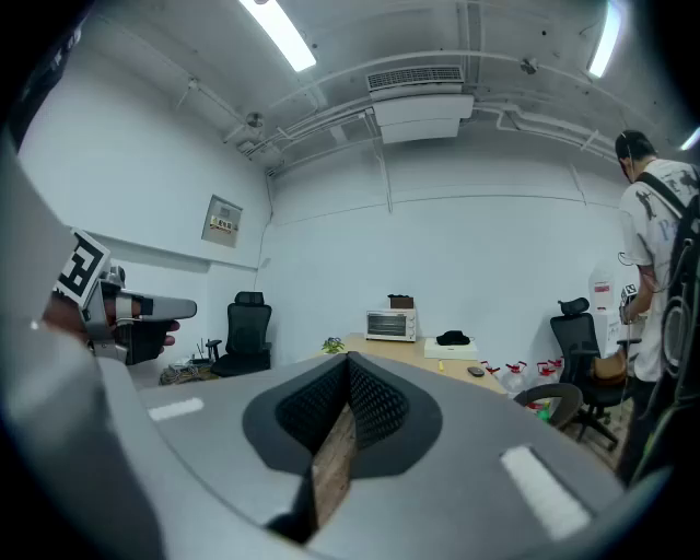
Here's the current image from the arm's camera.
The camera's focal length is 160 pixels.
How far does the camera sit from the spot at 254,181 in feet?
About 6.5ft.
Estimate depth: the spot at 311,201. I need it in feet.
Maybe 6.7ft.
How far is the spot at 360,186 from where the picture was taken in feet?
The spot at 360,186 sits about 6.0ft away.
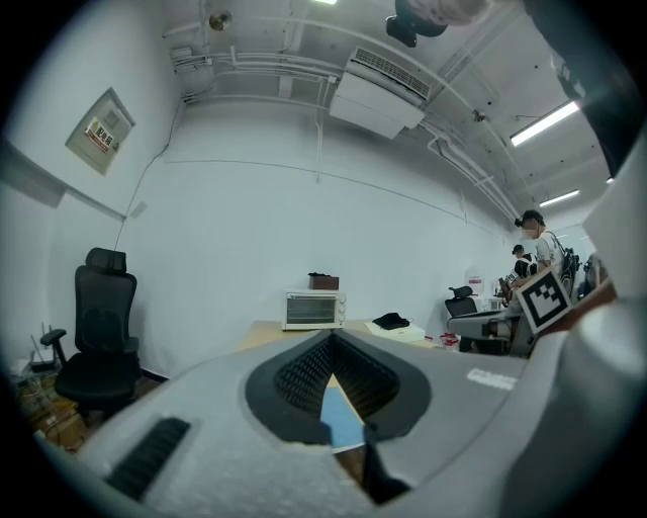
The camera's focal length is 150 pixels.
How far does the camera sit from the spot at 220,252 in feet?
About 3.4ft.
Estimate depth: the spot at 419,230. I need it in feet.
Maybe 5.3ft.
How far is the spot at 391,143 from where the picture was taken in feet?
The spot at 391,143 sits about 5.7ft away.
